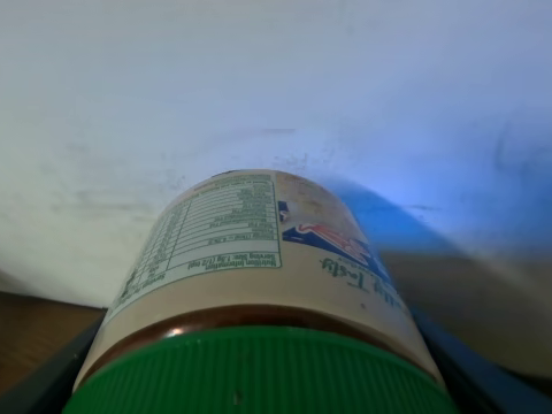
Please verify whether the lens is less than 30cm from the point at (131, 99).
Yes
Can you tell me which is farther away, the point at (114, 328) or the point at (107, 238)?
The point at (107, 238)
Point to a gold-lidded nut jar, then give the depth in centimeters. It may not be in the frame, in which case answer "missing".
missing
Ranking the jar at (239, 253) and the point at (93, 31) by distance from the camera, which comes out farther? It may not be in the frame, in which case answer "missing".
The point at (93, 31)
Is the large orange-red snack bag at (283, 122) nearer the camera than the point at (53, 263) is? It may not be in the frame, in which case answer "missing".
missing
